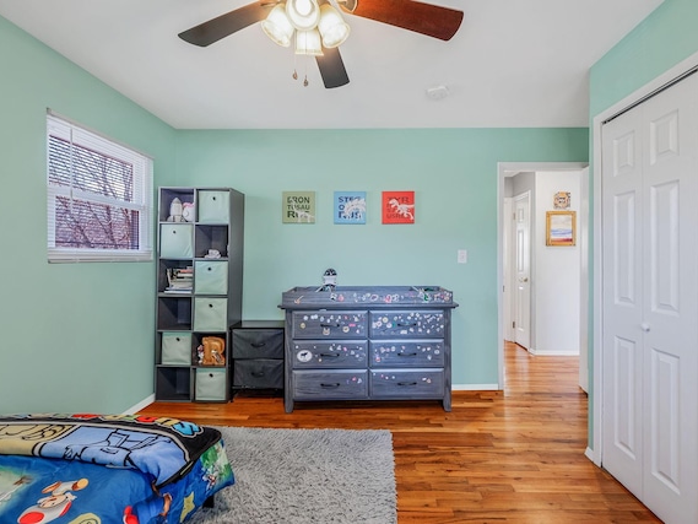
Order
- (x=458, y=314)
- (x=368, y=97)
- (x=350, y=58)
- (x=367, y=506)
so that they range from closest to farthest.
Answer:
(x=367, y=506), (x=350, y=58), (x=368, y=97), (x=458, y=314)

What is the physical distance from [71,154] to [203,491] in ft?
7.21

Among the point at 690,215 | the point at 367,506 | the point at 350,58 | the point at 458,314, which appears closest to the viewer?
the point at 690,215

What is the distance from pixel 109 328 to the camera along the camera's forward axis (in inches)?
101

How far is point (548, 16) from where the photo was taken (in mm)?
1663

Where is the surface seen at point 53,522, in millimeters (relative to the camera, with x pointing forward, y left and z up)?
(1107, 919, -812)

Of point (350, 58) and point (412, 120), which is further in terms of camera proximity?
point (412, 120)

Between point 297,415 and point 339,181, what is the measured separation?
2.07m

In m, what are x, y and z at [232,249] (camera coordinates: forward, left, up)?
(3.04, 1.02, 0.11)

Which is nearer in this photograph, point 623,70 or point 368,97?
point 623,70

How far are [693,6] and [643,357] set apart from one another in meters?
1.61

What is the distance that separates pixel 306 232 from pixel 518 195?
3.23m

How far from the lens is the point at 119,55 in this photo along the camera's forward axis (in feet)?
7.03

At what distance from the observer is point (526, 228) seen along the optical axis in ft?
14.5

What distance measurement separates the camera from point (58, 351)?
7.13 feet

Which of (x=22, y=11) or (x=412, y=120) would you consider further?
(x=412, y=120)

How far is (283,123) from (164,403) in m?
2.67

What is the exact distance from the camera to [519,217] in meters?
4.66

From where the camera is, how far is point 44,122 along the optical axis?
2080mm

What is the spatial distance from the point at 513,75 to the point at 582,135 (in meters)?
1.37

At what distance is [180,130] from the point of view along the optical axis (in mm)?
3329

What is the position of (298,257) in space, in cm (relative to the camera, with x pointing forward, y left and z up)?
(326, 47, 5)

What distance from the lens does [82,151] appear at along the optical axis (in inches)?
94.0
